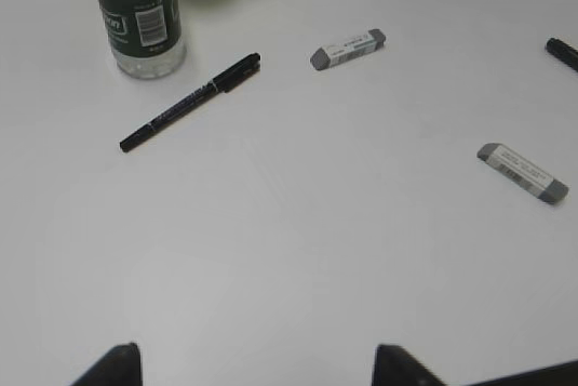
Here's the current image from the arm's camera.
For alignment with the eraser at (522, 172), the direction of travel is right.
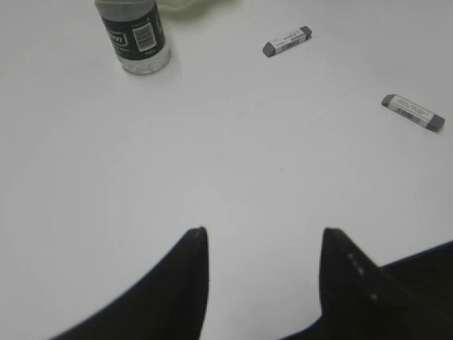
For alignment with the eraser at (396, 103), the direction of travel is right.
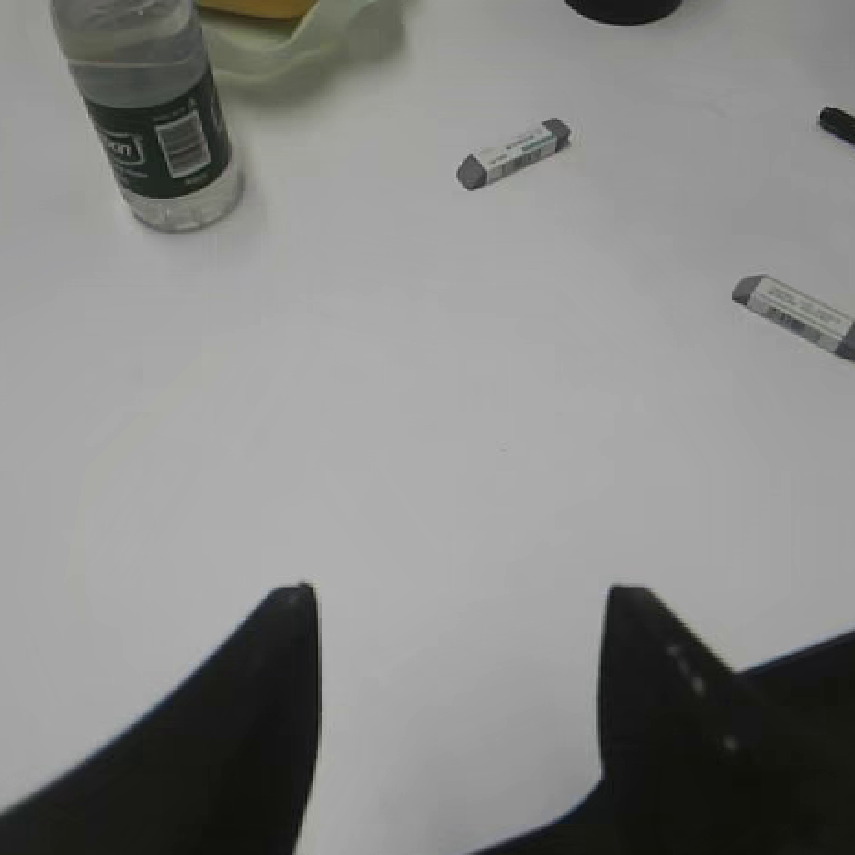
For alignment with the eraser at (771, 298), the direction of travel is right.
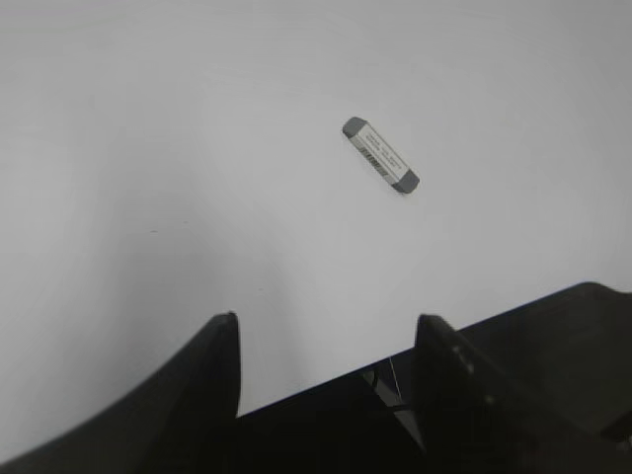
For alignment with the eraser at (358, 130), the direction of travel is right.
